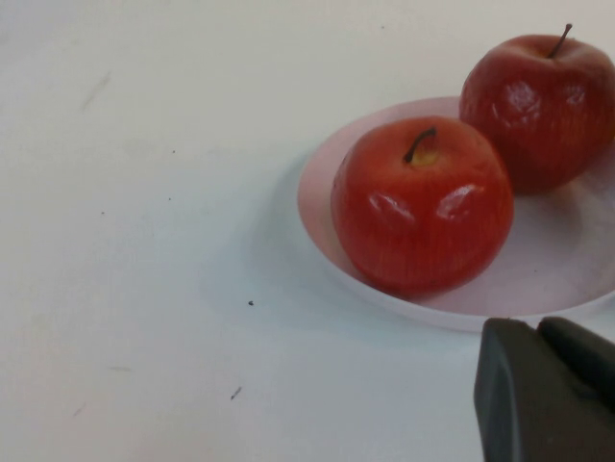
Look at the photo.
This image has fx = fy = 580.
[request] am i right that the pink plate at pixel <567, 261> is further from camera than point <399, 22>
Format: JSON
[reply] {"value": false}
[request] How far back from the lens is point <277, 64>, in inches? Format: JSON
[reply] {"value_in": 19.3}
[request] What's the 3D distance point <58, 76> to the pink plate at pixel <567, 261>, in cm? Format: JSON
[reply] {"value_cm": 44.8}
